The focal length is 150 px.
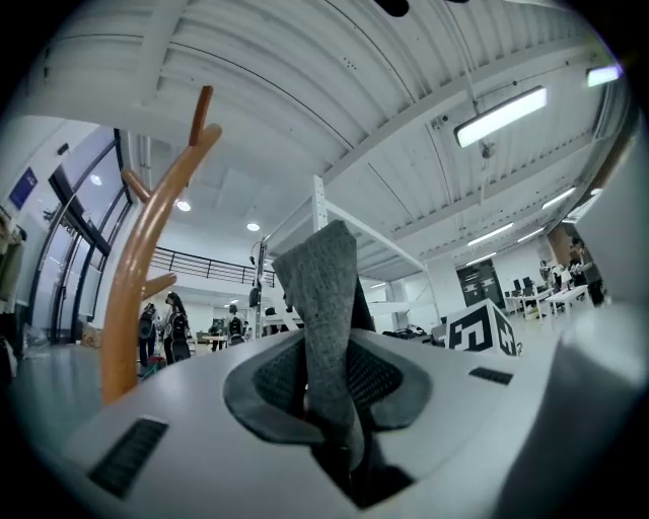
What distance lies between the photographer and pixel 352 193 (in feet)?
6.348

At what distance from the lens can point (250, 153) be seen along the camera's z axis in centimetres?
126.8

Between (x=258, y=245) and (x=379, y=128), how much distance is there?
4.823 feet

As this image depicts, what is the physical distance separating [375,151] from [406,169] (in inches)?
26.55

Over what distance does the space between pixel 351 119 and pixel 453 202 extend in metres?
2.364

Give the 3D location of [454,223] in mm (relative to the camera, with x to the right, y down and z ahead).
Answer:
(2879, -734, 2703)

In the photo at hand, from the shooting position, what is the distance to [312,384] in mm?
87

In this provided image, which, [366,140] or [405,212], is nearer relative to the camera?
[366,140]

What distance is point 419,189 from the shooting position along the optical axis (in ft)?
6.212

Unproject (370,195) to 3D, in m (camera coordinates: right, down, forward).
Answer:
(0.658, -0.862, 1.990)

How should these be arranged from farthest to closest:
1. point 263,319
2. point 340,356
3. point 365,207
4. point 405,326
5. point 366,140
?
point 365,207 → point 405,326 → point 366,140 → point 263,319 → point 340,356

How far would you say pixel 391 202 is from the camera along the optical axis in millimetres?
2151

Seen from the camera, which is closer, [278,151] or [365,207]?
[278,151]

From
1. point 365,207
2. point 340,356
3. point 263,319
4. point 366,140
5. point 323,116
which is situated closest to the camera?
point 340,356

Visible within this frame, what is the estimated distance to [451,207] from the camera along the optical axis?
2.204 metres

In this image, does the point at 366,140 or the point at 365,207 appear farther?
the point at 365,207

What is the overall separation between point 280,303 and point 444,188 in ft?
8.805

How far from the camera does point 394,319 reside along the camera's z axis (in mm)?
2022

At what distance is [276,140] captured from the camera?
3.906ft

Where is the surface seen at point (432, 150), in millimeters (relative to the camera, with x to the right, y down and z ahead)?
(1245, -1217, 1312)

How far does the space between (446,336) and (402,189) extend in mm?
2258

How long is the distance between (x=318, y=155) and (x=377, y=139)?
1.976 ft

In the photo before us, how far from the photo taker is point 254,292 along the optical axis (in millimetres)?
809
